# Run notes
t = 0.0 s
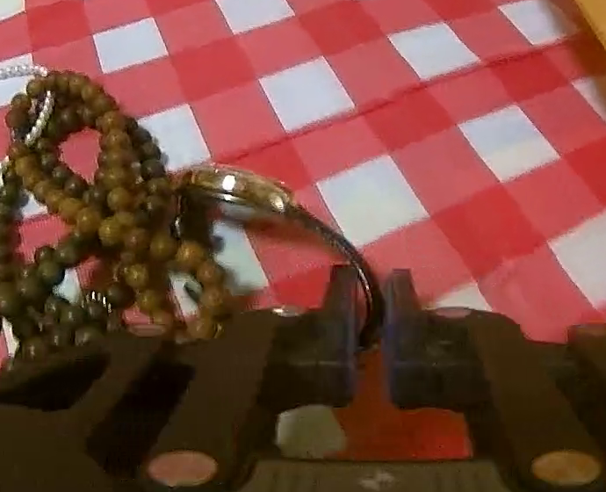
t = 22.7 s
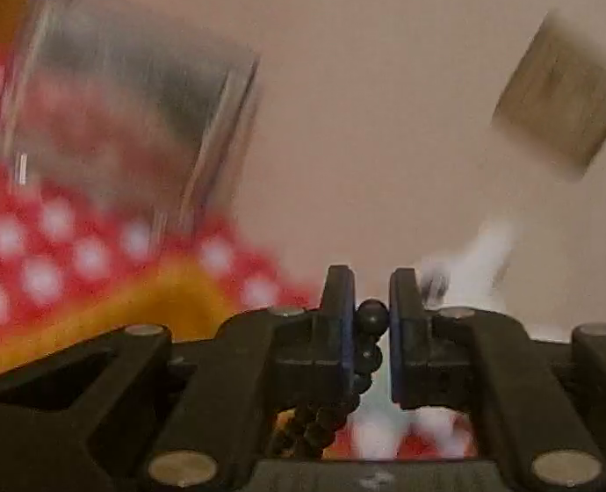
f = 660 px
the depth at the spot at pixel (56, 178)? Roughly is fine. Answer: 23 inches
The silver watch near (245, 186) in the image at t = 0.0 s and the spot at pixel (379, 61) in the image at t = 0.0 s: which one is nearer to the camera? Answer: The silver watch near (245, 186) in the image at t = 0.0 s
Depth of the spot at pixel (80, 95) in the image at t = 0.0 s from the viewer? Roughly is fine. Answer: 8 inches
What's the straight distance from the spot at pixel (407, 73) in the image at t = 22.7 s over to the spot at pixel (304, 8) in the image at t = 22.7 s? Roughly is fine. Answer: 5 inches
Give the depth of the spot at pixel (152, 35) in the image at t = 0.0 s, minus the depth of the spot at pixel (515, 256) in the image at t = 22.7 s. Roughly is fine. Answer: -10 inches
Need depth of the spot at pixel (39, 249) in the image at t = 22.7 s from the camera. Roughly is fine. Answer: 21 inches
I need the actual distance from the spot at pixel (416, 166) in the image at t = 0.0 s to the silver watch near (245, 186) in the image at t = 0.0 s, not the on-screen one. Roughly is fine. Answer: 2 inches
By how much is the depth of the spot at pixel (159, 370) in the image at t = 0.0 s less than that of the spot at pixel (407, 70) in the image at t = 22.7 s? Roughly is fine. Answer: 17 inches
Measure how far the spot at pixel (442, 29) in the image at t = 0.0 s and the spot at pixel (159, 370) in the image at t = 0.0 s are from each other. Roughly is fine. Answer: 8 inches
